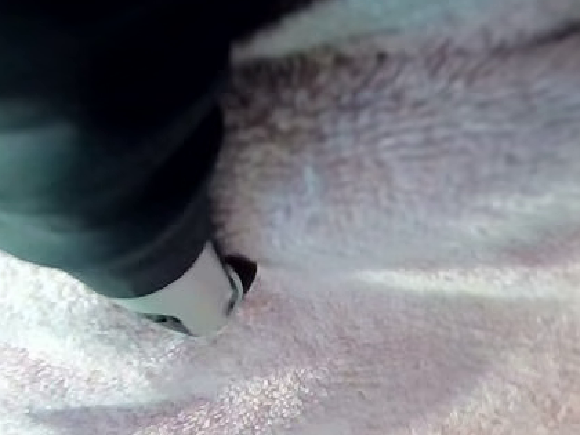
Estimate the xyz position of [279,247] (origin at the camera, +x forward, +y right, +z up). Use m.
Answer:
(0.099, -0.003, -0.007)

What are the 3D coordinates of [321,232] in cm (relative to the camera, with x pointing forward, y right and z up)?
(9.6, 0.7, -0.4)

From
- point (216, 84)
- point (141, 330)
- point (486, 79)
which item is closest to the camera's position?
point (216, 84)

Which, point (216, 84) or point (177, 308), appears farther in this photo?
point (177, 308)

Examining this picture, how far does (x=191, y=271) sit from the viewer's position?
0.271 feet

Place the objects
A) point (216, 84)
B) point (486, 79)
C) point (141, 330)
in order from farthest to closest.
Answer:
point (141, 330)
point (486, 79)
point (216, 84)

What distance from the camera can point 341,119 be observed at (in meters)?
0.09

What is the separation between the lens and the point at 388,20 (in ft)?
0.26

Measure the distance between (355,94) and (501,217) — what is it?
0.04 meters

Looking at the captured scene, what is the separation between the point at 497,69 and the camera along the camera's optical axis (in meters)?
0.08

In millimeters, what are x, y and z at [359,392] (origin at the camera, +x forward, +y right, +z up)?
(117, 20, -50)

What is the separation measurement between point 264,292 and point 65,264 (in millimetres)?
51

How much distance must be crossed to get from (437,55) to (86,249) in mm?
70

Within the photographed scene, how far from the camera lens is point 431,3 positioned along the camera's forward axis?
0.256 ft

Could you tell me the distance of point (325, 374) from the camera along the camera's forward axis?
11.5 centimetres

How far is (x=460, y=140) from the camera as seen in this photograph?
0.288 ft

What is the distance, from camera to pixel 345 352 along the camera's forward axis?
0.11m

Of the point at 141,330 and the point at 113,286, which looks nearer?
the point at 113,286

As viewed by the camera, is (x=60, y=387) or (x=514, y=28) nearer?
(x=514, y=28)

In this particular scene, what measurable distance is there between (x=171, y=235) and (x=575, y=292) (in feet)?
0.32

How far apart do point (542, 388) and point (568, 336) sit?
0.02 metres

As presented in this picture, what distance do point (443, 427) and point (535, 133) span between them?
0.09m

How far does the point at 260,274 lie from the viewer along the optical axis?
4.09 inches
